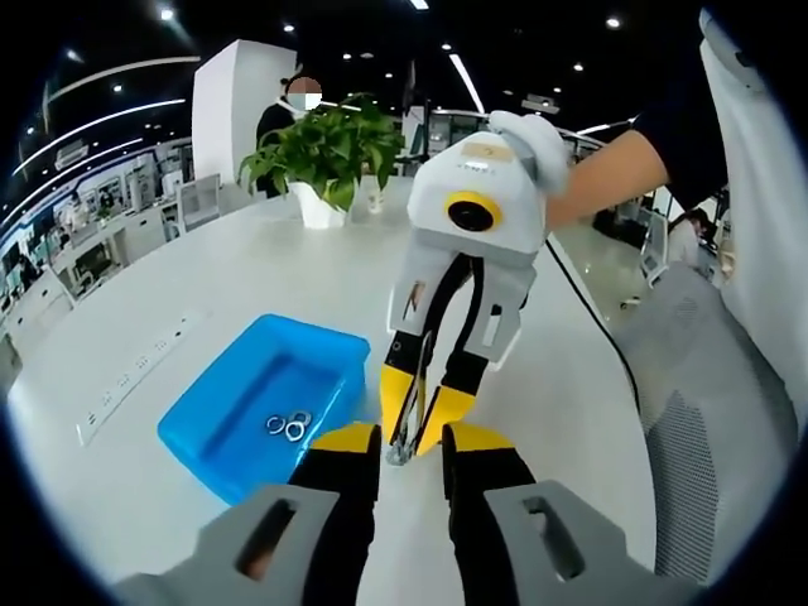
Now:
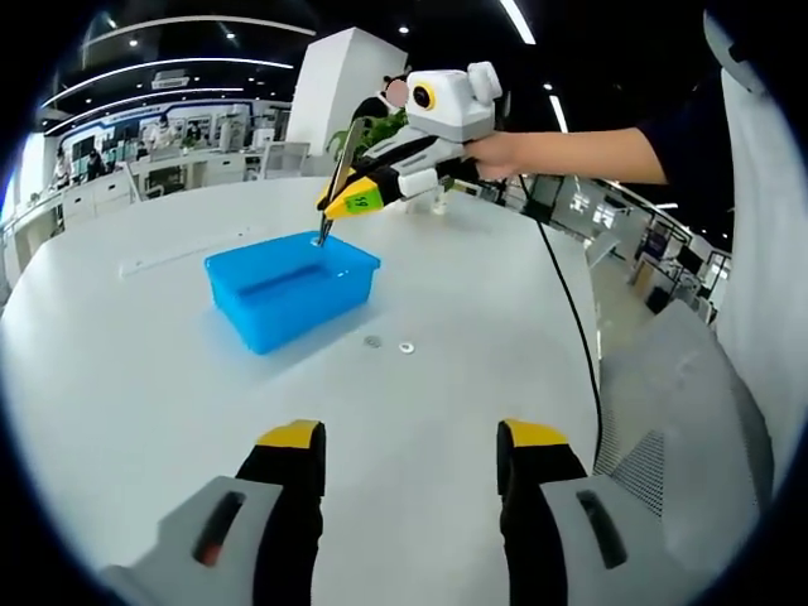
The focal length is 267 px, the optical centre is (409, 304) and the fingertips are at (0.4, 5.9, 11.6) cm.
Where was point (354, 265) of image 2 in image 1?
[336, 356]
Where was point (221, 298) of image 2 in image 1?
[192, 465]
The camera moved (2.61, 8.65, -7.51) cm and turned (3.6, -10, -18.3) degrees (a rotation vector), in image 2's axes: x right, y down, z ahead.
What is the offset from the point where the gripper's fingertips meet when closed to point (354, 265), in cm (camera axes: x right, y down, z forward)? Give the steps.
Same point in image 1: (336, 356)
Lens distortion: small
Corrected for the turn = (336, 356) rotated by (-3.6, 10, 18.3) degrees = (368, 353)
Shift in y = 353 − 265 = 88 px
Pixels from centre = 353 − 304 = 49 px
Depth = (focal length × move down − pixels from centre × move ahead) ÷ shift = (267 × 8.65 − 49 × (-7.51)) ÷ 88 = (2309.55 − (-367.99)) ÷ 88 = 2677.54 ÷ 88 = 30.4 cm
Right of the camera = (x − centre x) × depth ÷ focal length = (354 − 409) × 30.4 ÷ 267 = -6.3 cm
Down from the camera = (y − centre y) × depth ÷ focal length = (265 − 304) × 30.4 ÷ 267 = -4.4 cm
Offset = (right, down, depth) − fingertips = (-6.3, -4.4, 30.4) − (0.4, 5.9, 11.6) = (-6.7, -10.3, 18.8) cm
Between the fingers? no
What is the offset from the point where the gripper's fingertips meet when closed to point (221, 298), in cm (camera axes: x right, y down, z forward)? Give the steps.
Same point in image 1: (192, 465)
Lens distortion: too large to triangulate
Depth ≈ 20.9 cm
Right of the camera ≈ -17.9 cm
Down from the camera ≈ -0.6 cm
Offset = (right, down, depth) − fingertips = (-17.9, -0.6, 20.9) − (0.4, 5.9, 11.6) = (-18.3, -6.5, 9.3) cm
Between the fingers? no
